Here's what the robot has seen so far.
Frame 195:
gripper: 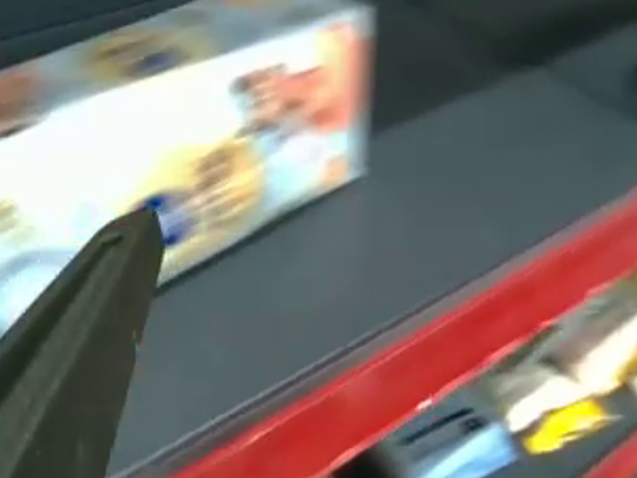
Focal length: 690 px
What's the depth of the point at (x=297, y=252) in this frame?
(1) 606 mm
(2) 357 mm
2
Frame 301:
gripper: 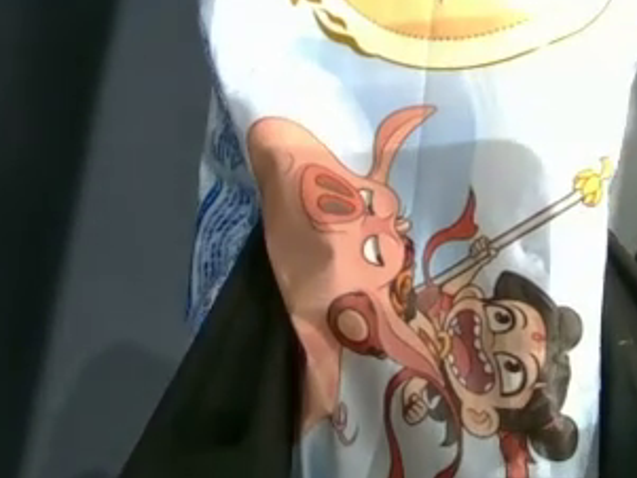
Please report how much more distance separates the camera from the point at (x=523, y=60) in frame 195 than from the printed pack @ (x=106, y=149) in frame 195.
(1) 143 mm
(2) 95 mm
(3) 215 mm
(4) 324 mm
3
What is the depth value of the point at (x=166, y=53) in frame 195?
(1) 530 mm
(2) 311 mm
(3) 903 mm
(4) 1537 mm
2
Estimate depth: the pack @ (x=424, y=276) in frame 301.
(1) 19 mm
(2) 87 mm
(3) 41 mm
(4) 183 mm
2
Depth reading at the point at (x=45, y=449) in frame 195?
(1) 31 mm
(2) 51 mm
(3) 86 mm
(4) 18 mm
3
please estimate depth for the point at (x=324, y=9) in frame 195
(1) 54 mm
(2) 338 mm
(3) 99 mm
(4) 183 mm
2
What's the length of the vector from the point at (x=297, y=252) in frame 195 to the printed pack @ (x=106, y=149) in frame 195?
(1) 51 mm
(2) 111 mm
2
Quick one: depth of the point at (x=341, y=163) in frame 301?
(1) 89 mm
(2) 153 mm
1
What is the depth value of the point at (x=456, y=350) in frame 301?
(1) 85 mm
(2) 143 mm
1
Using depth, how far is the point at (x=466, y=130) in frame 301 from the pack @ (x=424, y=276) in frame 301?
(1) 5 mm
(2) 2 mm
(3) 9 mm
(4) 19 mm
4
